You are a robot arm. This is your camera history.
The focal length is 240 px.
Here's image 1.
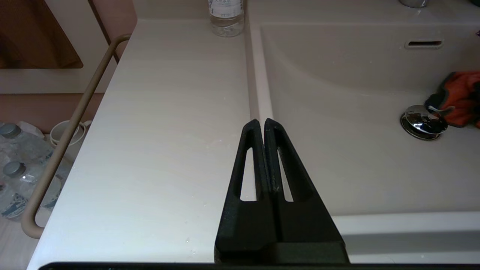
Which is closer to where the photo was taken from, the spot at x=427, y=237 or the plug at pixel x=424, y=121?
The spot at x=427, y=237 is in front.
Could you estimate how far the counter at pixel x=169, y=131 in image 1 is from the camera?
Depth: 32.2 cm.
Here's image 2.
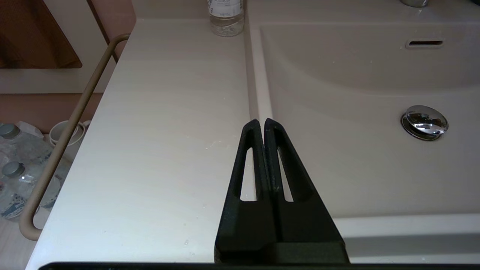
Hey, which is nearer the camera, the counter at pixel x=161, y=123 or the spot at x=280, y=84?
The counter at pixel x=161, y=123 is nearer.
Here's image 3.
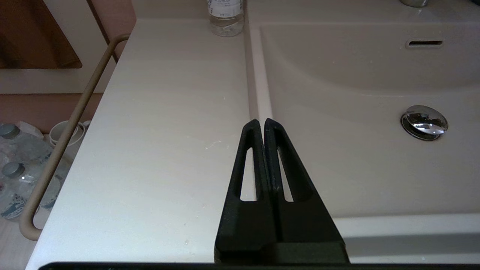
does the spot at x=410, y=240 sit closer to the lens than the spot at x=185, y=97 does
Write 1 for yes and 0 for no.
1
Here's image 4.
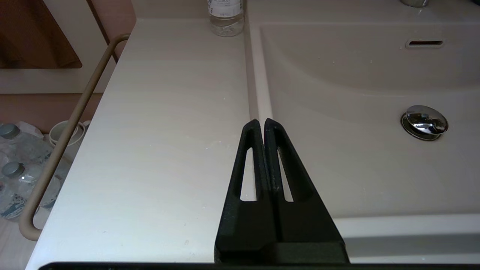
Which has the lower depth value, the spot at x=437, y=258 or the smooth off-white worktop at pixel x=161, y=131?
The spot at x=437, y=258 is the nearer one.
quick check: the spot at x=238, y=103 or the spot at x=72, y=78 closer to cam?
It looks like the spot at x=238, y=103 is nearer.
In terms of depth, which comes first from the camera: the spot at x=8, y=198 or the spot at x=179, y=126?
Looks like the spot at x=179, y=126.
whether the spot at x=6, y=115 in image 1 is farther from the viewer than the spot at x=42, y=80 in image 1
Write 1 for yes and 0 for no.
1
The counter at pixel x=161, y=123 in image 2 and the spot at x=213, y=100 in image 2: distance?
8.4 cm
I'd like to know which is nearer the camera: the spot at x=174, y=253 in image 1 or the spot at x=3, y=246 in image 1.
The spot at x=174, y=253 in image 1, it seems.
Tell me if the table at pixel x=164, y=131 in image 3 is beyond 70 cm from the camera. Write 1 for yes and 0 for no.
0
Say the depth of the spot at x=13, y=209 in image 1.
I'd estimate 62.3 cm.
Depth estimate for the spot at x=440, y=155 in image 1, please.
Maybe 38.7 cm.
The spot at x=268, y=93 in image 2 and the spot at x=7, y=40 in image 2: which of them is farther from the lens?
I'd go with the spot at x=7, y=40 in image 2.
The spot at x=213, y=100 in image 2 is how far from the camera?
Approximately 36.2 cm.
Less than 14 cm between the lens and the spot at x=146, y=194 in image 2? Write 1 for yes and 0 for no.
0
